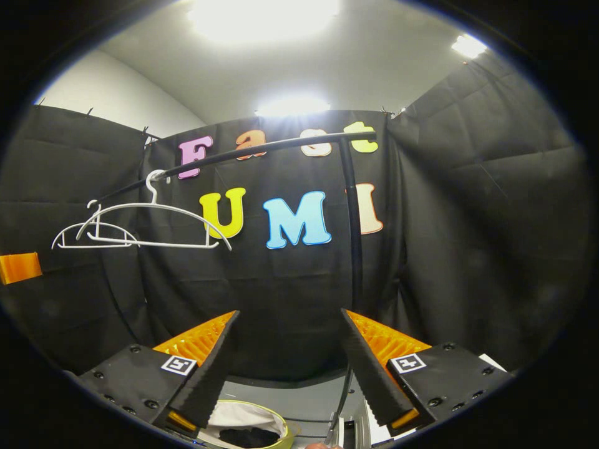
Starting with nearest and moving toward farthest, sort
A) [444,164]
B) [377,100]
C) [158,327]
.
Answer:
[444,164] < [158,327] < [377,100]

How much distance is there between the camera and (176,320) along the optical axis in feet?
3.26

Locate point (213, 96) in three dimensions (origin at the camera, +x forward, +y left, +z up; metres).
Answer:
(2.174, 1.244, 2.169)

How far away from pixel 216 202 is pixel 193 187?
9.39 inches

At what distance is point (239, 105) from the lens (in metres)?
2.48

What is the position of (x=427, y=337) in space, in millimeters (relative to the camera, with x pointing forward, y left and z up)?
(695, -661, -635)

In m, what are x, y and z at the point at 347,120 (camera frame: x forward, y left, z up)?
(1.214, -0.352, 0.837)

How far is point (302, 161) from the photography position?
116.6 centimetres

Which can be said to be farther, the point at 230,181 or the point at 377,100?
the point at 377,100

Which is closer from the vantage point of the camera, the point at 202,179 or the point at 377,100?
the point at 202,179

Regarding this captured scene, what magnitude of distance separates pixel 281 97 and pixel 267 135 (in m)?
1.81

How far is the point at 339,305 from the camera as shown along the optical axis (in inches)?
40.01

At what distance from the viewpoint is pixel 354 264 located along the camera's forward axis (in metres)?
0.34

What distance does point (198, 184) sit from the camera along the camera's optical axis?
118.5 cm

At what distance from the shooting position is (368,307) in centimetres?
105.7

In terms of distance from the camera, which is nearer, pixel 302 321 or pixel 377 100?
pixel 302 321

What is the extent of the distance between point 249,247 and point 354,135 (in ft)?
3.02

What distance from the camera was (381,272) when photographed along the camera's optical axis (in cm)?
108.2

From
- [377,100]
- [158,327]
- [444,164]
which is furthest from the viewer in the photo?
[377,100]

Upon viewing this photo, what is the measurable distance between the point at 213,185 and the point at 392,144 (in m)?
1.22

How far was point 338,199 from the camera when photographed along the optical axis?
1110 mm

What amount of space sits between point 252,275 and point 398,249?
0.86 metres

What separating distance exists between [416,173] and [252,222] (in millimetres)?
995
